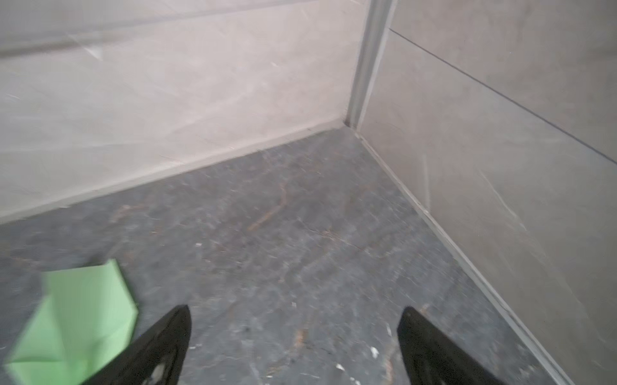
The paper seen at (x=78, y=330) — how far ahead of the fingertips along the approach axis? About 0.117 m along the axis.
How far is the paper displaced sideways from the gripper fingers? Just about 0.283 m left.
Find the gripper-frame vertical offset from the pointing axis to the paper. Should be 0.191 m down.
